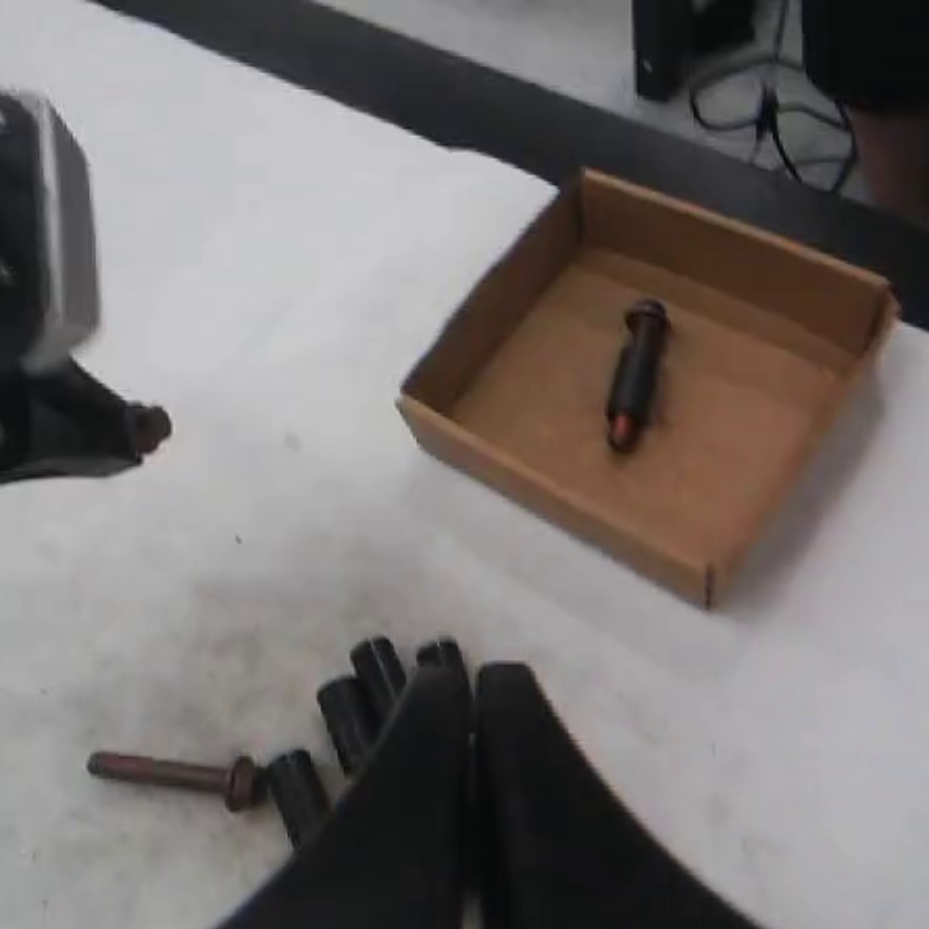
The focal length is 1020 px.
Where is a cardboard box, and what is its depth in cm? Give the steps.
Pixel: (782, 323)
Endpoints: (490, 271), (810, 453)
Apparent span = √((810 - 490)² + (453 - 271)²) = 368 px
True span ≈ 15.5 cm
Depth = focal length · true span / apparent span = 1020 · 15.5 / 368 = 43.0 cm
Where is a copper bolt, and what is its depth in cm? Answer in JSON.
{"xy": [234, 782], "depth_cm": 37.8}
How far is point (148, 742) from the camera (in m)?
0.40
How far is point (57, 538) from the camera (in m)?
0.46
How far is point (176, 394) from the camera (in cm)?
49.1
